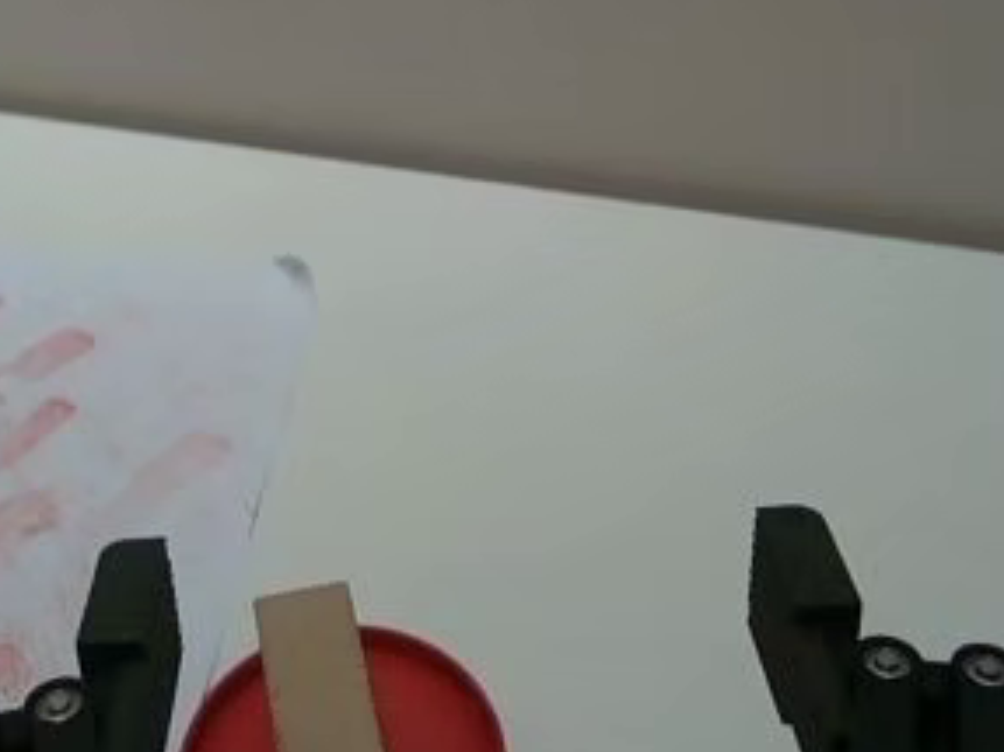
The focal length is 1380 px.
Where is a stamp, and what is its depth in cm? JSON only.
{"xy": [316, 715], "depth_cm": 24.0}
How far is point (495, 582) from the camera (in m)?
0.315
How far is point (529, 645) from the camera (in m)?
0.304
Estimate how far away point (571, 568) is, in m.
0.317
